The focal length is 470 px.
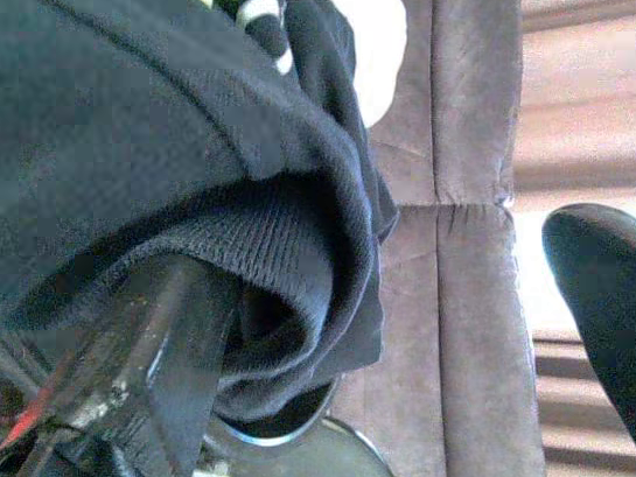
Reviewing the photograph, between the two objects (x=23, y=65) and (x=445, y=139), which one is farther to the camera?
(x=445, y=139)

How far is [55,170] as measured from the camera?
0.068 meters

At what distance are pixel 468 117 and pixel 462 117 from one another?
0.012 metres

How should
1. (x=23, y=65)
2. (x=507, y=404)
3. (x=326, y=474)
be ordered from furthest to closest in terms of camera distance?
(x=507, y=404) > (x=326, y=474) > (x=23, y=65)

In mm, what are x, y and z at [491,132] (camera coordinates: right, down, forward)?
(348, -213, 947)

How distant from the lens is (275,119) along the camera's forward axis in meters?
0.078

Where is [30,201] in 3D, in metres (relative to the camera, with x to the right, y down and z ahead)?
(-0.041, -0.005, 0.068)

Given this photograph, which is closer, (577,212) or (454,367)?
(577,212)

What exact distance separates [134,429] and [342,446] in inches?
18.16

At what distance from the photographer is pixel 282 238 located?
84mm

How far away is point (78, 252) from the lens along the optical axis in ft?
0.247

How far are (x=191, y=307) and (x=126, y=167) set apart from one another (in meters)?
0.023

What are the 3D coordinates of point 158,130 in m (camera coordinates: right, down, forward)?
(-0.024, -0.016, 0.070)

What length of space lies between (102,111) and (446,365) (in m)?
0.959

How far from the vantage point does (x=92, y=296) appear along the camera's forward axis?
0.251 ft

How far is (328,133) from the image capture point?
0.086m

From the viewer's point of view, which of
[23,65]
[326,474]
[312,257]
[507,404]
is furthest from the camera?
[507,404]

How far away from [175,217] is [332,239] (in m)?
0.034

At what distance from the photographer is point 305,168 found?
0.282 feet

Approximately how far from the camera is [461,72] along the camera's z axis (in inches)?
37.27

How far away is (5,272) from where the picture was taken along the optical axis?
0.234ft

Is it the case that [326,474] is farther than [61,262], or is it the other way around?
[326,474]
